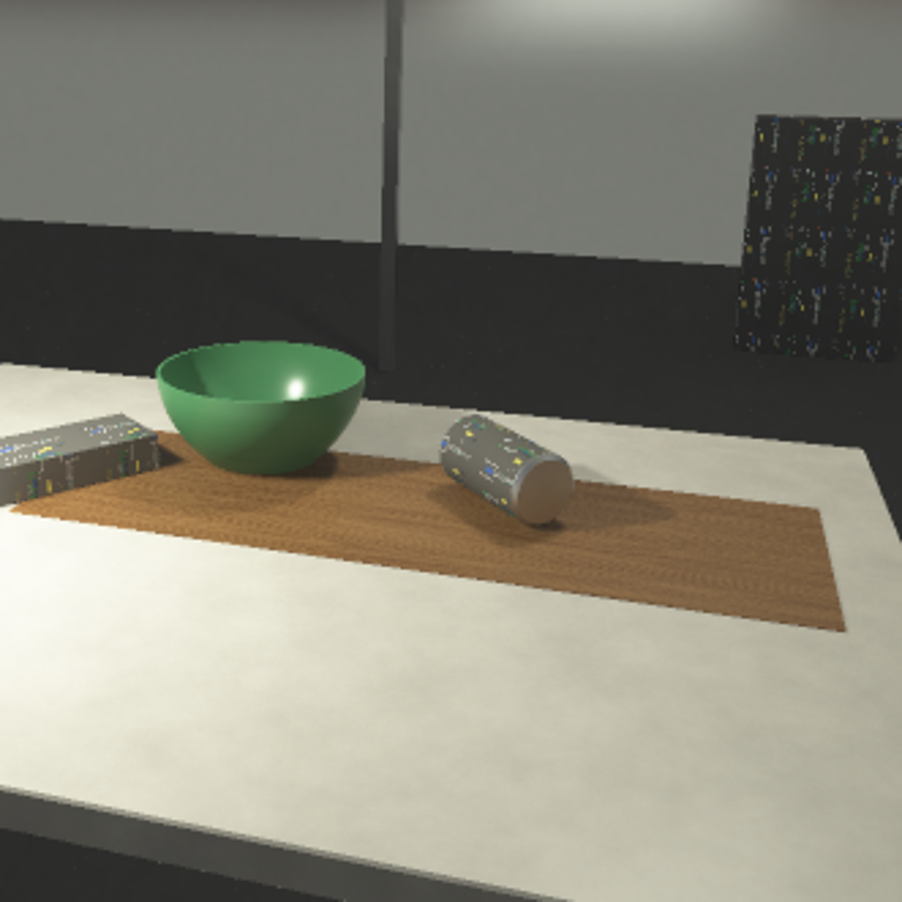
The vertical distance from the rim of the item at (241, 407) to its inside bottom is 86 mm.
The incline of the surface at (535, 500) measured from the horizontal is 90 deg.
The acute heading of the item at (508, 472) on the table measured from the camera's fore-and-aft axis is 33 deg.
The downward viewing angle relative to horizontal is 21 deg.
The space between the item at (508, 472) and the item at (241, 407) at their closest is 93 mm.
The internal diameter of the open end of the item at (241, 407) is 198 mm.
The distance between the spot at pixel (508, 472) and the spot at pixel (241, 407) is 245 mm.
